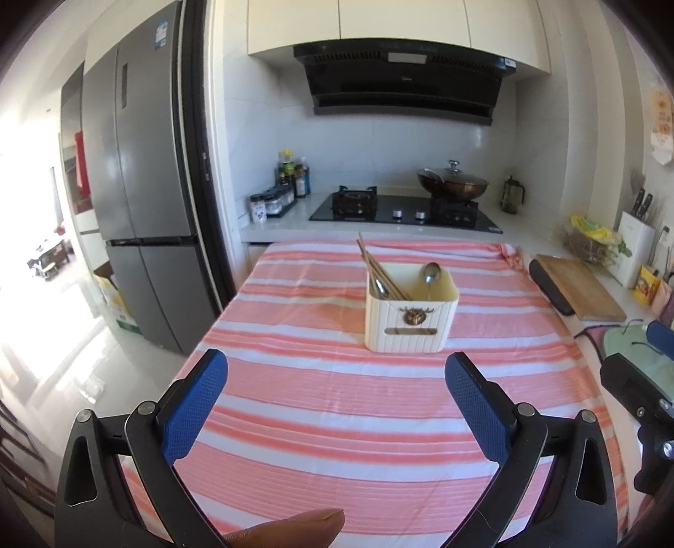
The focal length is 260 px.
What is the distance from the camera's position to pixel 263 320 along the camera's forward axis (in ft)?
1.84

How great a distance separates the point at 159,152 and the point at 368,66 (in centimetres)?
91.3

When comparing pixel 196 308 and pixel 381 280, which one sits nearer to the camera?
pixel 381 280

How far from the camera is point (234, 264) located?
92.7 cm

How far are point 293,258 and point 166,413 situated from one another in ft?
2.50

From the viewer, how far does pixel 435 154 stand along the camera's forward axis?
3.773 feet

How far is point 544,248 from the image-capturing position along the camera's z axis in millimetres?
717

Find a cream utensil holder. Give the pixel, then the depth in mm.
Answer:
(410,314), 414 mm

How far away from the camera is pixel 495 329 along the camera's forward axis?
492mm

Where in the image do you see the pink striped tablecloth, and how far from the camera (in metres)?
(337, 405), 0.379 metres

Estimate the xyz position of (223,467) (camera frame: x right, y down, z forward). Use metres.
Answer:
(-0.159, 0.269, 0.275)

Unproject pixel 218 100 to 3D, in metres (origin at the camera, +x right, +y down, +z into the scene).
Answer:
(-0.379, -0.581, 0.642)

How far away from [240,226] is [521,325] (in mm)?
949

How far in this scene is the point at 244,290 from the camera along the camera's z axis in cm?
67.0

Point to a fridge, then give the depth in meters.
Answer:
[139,190], 0.837 meters

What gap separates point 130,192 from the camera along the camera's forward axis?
84.9 centimetres

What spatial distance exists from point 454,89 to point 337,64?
20.60 inches

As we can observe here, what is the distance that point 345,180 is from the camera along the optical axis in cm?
131.5

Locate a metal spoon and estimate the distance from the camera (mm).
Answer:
[431, 273], 500 mm

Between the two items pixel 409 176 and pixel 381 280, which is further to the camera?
pixel 409 176

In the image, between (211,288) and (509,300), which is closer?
(509,300)
